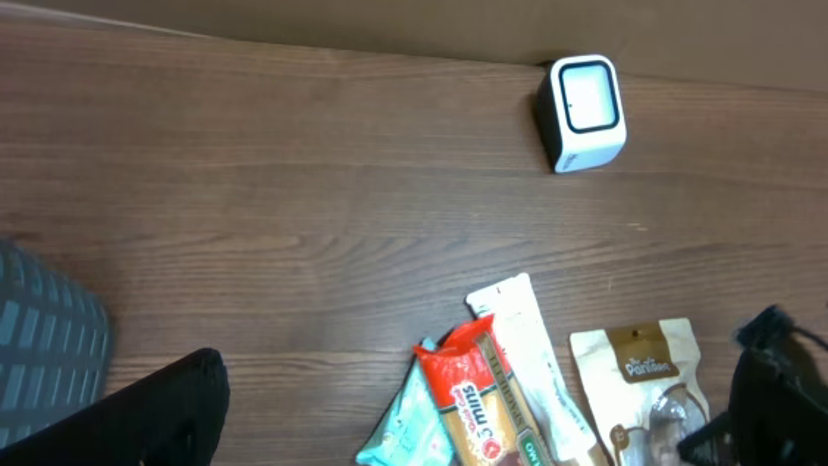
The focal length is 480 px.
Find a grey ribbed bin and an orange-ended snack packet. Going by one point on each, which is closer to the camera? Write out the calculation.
Grey ribbed bin: pixel (56, 340), depth ≈ 35.5 cm
Orange-ended snack packet: pixel (467, 369), depth ≈ 46.2 cm
Comparison: 35.5 < 46.2
Closer: grey ribbed bin
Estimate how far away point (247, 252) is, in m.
0.509
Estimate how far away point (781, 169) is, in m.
0.700
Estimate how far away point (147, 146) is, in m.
0.527
